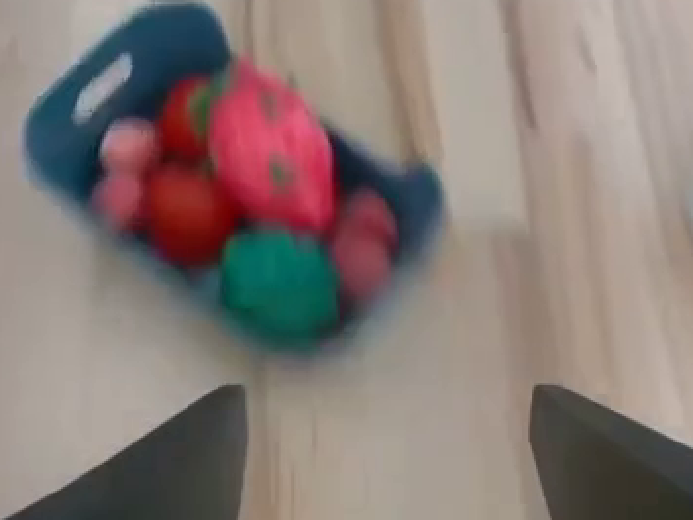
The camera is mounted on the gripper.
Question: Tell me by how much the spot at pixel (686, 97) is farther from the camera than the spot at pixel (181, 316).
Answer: 7.7 centimetres

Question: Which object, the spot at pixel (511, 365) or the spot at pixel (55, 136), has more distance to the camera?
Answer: the spot at pixel (511, 365)

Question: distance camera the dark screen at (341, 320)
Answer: No dark screen in view, so I can't say.

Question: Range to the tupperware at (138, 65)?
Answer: 27.3 centimetres

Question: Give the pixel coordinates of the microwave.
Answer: I can't answer that: there isn't a microwave in the photo.

